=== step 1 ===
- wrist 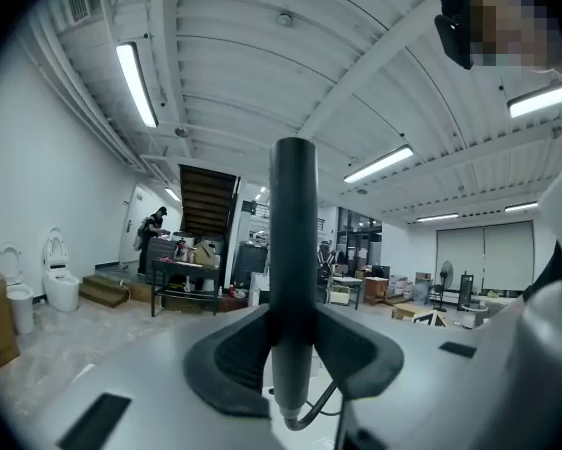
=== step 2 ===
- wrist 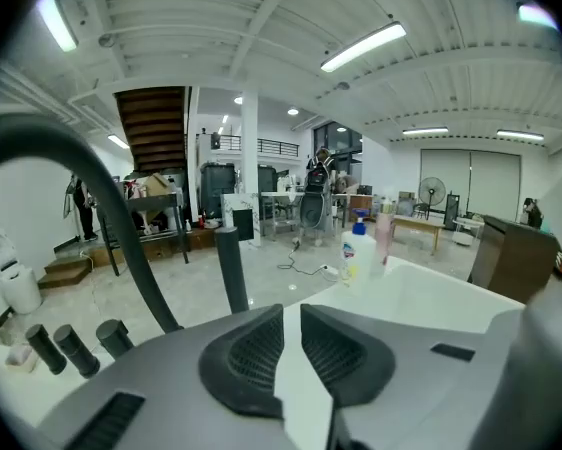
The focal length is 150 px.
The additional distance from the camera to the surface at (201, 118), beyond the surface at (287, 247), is 3.58 metres.
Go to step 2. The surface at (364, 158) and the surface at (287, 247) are 5.54 metres apart.
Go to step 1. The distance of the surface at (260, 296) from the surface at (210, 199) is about 2.63 metres.
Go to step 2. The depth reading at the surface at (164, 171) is 2.51 metres.
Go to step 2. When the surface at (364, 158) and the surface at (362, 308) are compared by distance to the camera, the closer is the surface at (362, 308).
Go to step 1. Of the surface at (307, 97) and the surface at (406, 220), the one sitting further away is the surface at (406, 220).
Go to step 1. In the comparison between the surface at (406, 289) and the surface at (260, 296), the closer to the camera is the surface at (260, 296).
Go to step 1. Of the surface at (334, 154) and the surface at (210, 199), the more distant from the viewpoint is the surface at (210, 199).
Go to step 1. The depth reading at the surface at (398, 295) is 4.01 metres.
